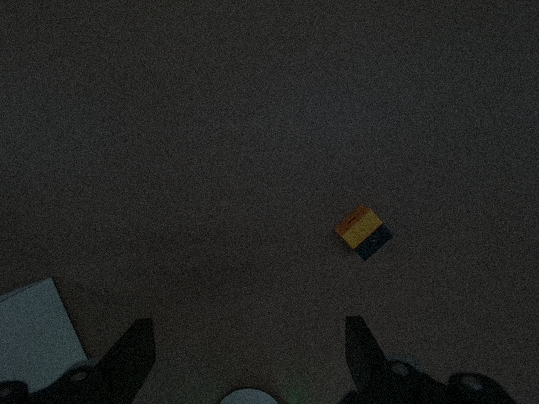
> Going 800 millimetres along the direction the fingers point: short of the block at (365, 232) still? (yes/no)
no
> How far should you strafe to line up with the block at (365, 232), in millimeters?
Laterally, the block at (365, 232) lies away from the gripper tips by 180 millimetres to the right.
